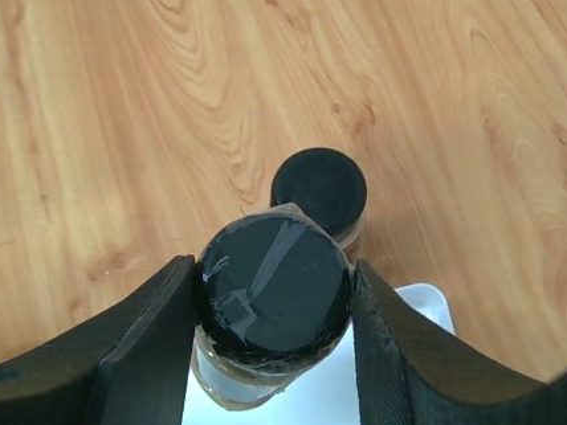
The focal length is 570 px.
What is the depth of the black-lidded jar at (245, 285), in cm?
14.2
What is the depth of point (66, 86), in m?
0.40
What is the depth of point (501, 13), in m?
0.38
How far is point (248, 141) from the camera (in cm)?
37.0
